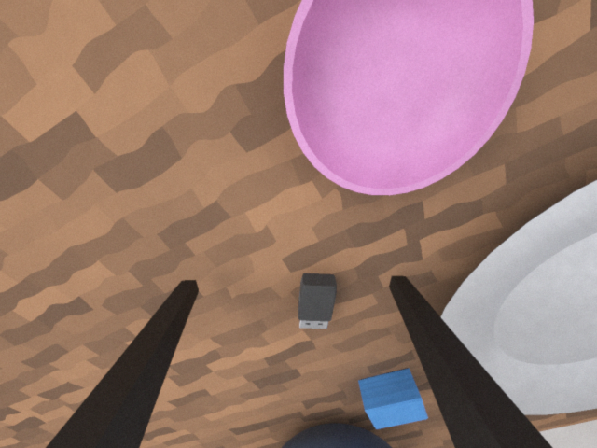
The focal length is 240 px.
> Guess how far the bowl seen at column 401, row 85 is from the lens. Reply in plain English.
9.9 centimeters or so.
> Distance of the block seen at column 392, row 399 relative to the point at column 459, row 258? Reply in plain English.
That's roughly 12.5 centimeters.
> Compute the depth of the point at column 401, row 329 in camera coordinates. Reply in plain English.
I'd estimate 17.9 centimeters.
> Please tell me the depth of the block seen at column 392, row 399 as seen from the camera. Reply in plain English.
Maybe 18.8 centimeters.
